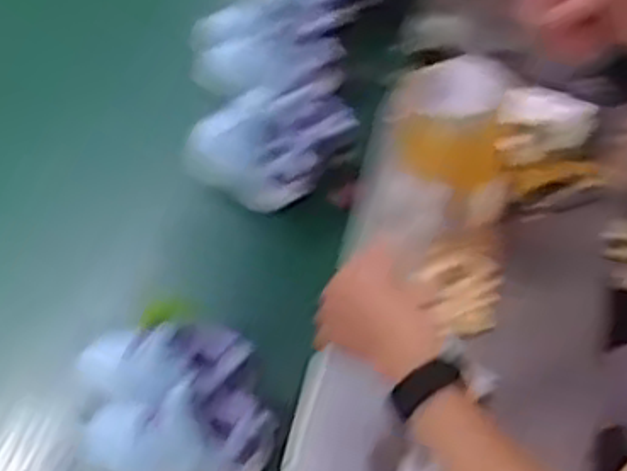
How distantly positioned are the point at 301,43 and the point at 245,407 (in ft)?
1.754

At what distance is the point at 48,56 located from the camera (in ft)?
6.468

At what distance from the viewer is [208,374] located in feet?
2.802

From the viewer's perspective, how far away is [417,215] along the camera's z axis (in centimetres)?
109.4

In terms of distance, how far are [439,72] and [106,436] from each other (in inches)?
19.06

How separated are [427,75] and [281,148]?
0.558ft

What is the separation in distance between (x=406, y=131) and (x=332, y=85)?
17.6cm

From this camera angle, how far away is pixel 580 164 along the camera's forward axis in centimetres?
112.3

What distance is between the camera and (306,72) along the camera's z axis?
4.085ft

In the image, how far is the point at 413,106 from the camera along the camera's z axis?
3.452 feet

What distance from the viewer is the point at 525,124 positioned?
43.79 inches

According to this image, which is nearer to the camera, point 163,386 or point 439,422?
point 439,422

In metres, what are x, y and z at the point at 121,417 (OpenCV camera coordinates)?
(-0.158, 0.150, 0.841)

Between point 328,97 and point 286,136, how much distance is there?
0.065m

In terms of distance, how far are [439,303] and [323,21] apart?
1.593 feet

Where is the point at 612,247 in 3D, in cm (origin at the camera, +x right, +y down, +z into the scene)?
(33.4, 1.4, 122.7)

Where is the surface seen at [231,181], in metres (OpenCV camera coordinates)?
(-0.086, -0.057, 1.090)

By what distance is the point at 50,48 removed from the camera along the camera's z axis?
1963mm

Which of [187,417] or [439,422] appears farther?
[187,417]

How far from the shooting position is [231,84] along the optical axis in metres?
1.302
